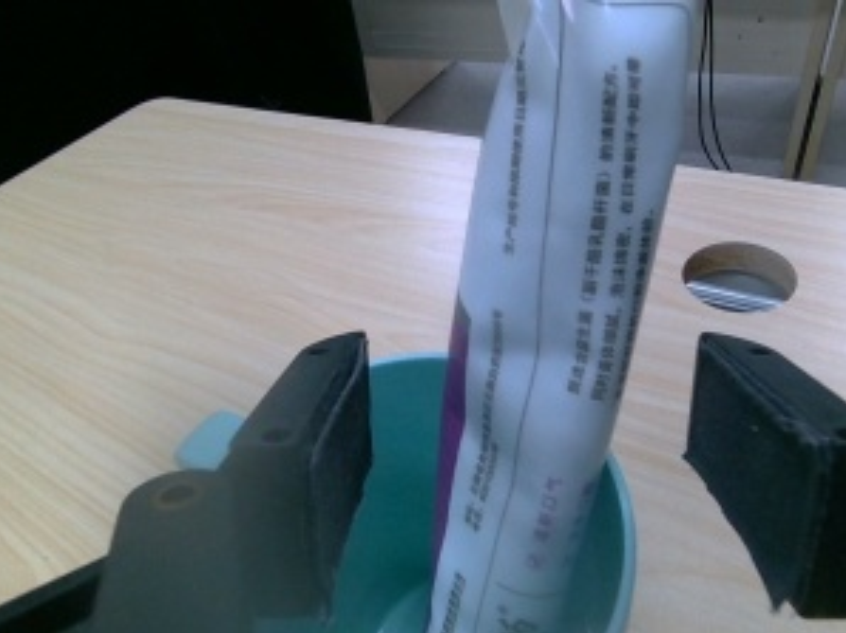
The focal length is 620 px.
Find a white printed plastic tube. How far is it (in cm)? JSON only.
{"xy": [583, 134], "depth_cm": 7.0}
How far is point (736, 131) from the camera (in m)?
1.48
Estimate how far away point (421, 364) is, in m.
0.14
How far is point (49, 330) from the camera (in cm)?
35.0
